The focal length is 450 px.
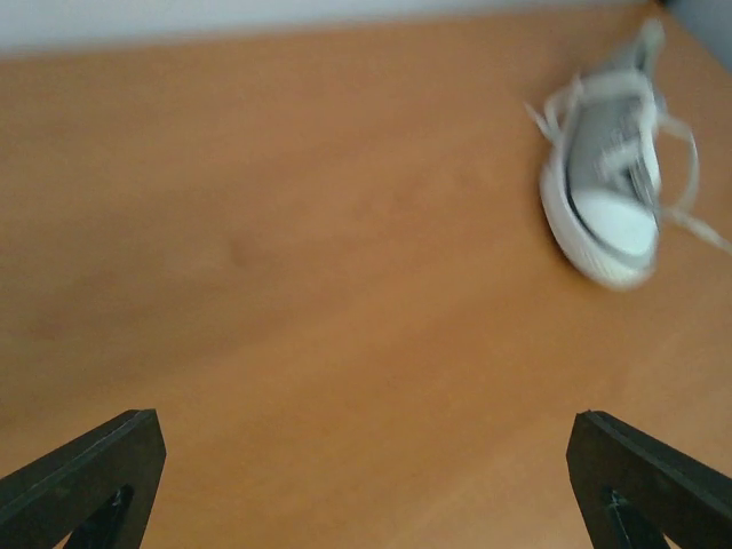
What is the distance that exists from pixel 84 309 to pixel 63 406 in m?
0.050

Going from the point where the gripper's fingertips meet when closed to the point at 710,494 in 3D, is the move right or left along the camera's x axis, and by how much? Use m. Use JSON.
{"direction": "right", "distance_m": 0.048}

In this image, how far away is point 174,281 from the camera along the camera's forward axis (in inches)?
10.01

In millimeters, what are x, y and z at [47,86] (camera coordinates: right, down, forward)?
(-204, -124, 288)

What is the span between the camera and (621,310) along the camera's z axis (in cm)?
34.0

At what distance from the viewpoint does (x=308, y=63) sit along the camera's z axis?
1.195 feet

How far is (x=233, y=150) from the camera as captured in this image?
1.002ft

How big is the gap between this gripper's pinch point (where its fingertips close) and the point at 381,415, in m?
0.164

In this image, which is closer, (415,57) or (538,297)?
(538,297)

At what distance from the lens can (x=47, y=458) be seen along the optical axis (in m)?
0.072

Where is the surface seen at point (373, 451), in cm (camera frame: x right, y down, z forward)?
(0.6, 9.5, 24.3)

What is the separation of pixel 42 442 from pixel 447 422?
0.676 feet

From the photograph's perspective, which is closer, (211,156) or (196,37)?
(211,156)

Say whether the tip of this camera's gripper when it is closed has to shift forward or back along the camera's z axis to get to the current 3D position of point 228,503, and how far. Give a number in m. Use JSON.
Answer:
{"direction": "forward", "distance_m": 0.118}

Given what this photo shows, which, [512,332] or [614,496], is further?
[512,332]

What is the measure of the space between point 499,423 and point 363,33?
34.6 centimetres

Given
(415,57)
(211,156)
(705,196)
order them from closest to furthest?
(211,156), (415,57), (705,196)

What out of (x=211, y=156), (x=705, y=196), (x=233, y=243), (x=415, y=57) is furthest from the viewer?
(x=705, y=196)

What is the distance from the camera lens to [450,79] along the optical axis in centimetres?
40.7

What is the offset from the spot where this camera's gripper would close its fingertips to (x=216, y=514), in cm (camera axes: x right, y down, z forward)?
(-6.9, 7.8, 11.5)

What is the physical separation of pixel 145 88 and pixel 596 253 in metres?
0.340

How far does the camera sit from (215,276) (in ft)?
0.861

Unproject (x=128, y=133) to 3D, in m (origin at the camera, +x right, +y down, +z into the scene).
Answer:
(-0.152, -0.094, 0.289)

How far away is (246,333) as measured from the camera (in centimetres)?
25.2

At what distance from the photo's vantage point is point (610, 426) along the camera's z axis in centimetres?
8.5

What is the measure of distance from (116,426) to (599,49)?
606mm

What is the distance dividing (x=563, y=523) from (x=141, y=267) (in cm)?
28.2
